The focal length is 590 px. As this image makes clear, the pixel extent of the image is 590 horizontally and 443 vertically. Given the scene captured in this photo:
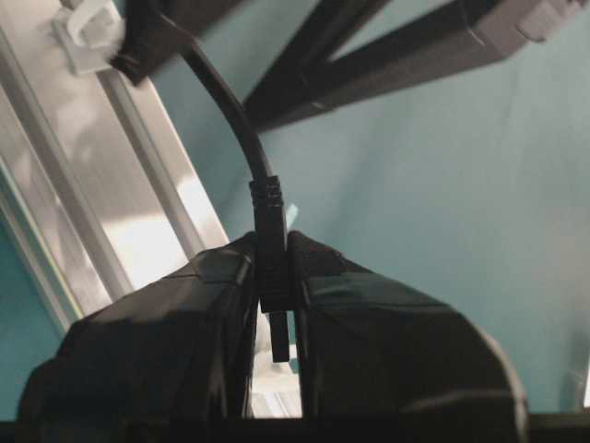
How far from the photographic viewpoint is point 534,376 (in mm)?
350

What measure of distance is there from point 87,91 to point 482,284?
0.244m

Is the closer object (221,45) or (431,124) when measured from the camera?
(221,45)

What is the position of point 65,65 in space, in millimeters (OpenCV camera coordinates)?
(-70, -48, 188)

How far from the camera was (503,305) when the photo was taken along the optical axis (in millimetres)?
345

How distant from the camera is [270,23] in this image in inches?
10.91

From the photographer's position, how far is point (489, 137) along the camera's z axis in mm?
367

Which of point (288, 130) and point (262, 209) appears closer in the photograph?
point (262, 209)

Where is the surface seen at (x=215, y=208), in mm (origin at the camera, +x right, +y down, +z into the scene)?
(-28, -4, 242)

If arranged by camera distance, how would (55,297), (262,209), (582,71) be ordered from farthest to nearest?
(582,71)
(55,297)
(262,209)

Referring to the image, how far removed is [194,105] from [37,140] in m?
0.079

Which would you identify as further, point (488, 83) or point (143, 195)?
point (488, 83)

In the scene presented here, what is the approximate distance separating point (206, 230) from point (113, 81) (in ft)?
0.194

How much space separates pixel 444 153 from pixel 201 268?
0.252m

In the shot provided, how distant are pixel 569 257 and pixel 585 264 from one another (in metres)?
0.022

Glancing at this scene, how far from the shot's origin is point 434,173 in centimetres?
32.9

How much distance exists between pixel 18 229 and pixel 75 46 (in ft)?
0.195

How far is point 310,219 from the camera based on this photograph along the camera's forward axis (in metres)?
0.271

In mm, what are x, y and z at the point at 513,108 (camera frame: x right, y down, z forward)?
(152, -72, 389)

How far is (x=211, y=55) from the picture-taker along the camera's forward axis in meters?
0.255

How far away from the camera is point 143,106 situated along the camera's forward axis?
20.0cm

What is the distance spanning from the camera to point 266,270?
156 millimetres

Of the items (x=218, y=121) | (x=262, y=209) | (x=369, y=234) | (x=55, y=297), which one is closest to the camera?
(x=262, y=209)
